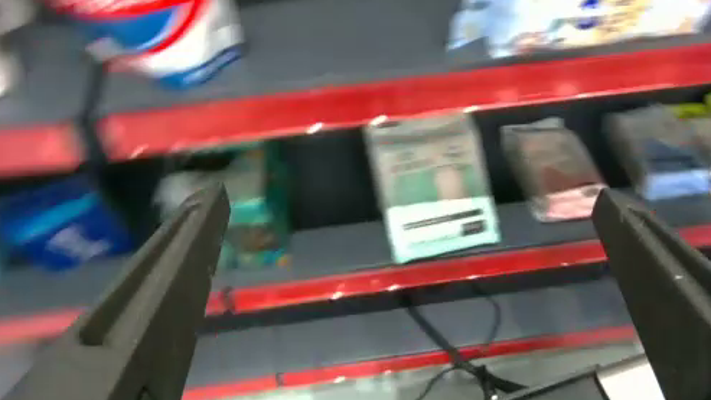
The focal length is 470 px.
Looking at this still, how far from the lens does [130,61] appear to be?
1.476 ft

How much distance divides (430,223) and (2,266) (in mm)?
776

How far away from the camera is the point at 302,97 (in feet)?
1.467

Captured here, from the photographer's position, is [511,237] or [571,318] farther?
[571,318]

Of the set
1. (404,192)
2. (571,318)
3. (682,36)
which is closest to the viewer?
(682,36)

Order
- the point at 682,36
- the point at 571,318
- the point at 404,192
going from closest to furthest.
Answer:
1. the point at 682,36
2. the point at 404,192
3. the point at 571,318

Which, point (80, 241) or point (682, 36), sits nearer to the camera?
point (682, 36)

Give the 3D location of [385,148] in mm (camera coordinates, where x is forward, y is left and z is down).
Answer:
(786, -51, -83)

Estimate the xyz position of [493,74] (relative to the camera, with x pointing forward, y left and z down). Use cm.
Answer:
(44.5, -13.1, -11.7)

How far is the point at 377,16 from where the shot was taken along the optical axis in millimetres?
497

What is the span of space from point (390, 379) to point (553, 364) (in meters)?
0.416

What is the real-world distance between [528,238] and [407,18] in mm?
455

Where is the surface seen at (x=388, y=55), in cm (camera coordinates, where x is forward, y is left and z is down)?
(46.1, -3.2, -13.8)

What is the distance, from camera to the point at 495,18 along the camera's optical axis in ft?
1.399

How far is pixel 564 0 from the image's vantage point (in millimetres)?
387

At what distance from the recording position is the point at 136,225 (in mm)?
876

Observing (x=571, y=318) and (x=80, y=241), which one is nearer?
(x=80, y=241)

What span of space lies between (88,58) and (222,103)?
0.161 m

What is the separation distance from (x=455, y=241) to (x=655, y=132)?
1.457 feet

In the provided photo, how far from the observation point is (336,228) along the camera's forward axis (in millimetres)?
832

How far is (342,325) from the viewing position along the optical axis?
3.644ft

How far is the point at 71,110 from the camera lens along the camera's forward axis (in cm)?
45.1

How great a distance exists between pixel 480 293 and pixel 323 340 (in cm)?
39.8
